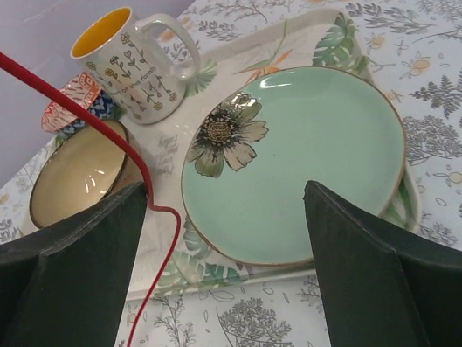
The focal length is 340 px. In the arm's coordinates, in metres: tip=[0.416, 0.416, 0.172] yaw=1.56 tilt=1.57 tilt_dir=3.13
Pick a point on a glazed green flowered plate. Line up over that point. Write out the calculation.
Glazed green flowered plate: at (299, 125)
Going straight down, the gripper lands at: (316, 289)
Gap right in the image ≈ 0.013 m, after correcting for the viewing angle (in raw pixels, the point is left of the landing spot)
Gap up in the image ≈ 0.143 m
Image right, in the arm's axes = (cos(yaw), sin(yaw)) = (cos(1.56), sin(1.56)) = (0.011, 1.000)
Image up, in the arm's axes = (-sin(yaw), cos(yaw)) = (-1.000, 0.011)
Move = gap right × image right + gap up × image up = 0.013 × (0.011, 1.000) + 0.143 × (-1.000, 0.011) = (-0.143, 0.015) m
Target = tip + move = (0.416, 0.416) + (-0.143, 0.015) = (0.273, 0.431) m
Distance to move = √((-0.143)² + 0.015²) = 0.144 m
Lined up before moving (within 0.02 m)? 0.144 ≥ 0.02, so no
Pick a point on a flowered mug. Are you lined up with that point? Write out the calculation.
Flowered mug: at (117, 50)
Going straight down, the gripper lands at: (316, 289)
Gap right in the image ≈ -0.142 m
Gap up in the image ≈ 0.227 m
Image right, in the arm's axes = (cos(yaw), sin(yaw)) = (cos(1.56), sin(1.56)) = (0.011, 1.000)
Image up, in the arm's axes = (-sin(yaw), cos(yaw)) = (-1.000, 0.011)
Move = gap right × image right + gap up × image up = -0.142 × (0.011, 1.000) + 0.227 × (-1.000, 0.011) = (-0.229, -0.140) m
Target = tip + move = (0.416, 0.416) + (-0.229, -0.140) = (0.187, 0.276) m
Distance to move = √((-0.229)² + (-0.140)²) = 0.268 m
Lined up (within 0.02 m)? 0.268 ≥ 0.02, so no
